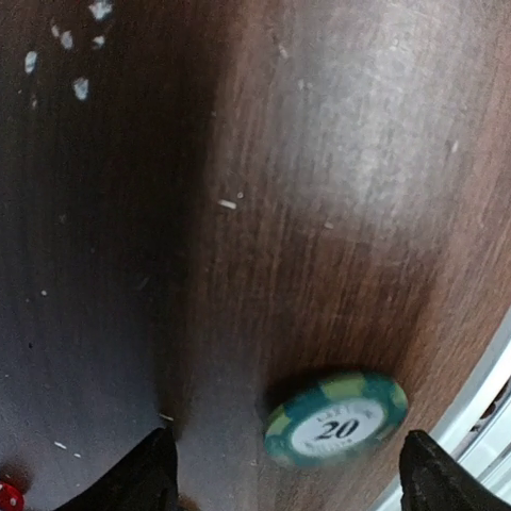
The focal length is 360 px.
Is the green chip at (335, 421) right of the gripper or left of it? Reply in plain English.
Hmm, right.

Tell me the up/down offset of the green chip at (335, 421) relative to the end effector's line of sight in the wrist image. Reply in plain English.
Roughly 16 millimetres up.

